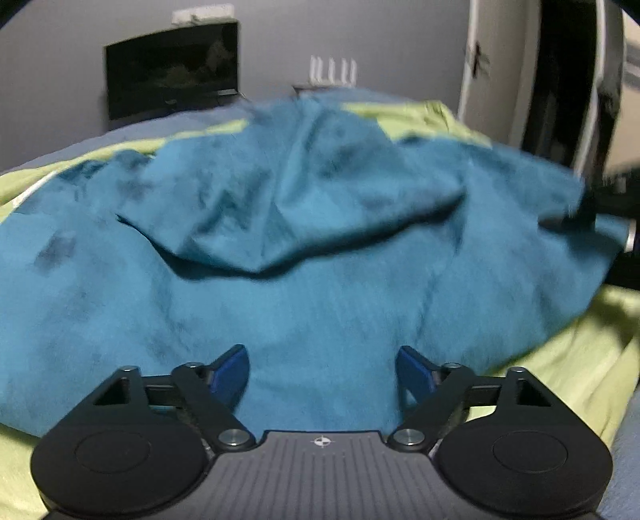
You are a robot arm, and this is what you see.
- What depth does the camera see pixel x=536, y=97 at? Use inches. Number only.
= 79.4
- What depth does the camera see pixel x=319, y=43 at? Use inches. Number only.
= 57.3
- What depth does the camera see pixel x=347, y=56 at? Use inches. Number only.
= 60.5
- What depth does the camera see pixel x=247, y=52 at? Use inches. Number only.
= 54.8
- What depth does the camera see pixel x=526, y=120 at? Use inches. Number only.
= 84.2
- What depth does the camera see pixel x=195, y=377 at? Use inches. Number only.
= 3.5
